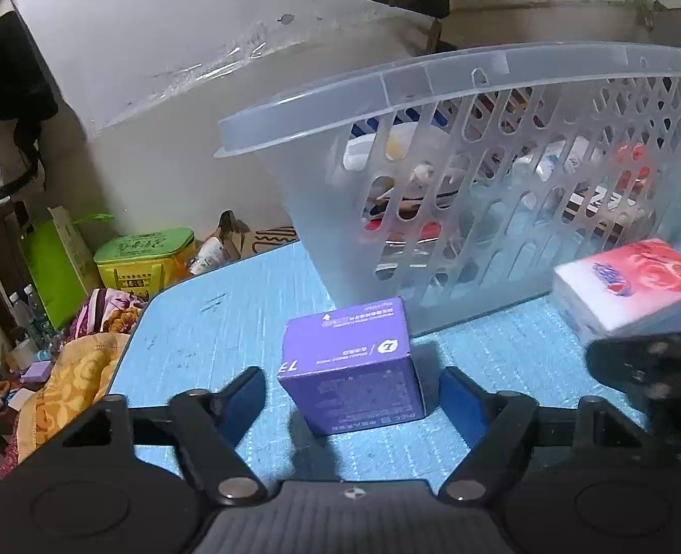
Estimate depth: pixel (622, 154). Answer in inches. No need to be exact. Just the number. 6
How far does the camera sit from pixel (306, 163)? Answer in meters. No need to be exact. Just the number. 0.14
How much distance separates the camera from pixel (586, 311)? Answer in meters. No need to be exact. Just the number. 0.14
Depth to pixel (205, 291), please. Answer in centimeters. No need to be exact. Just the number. 32
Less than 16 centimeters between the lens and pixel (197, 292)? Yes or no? no
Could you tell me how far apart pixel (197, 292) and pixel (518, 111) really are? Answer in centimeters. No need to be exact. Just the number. 28
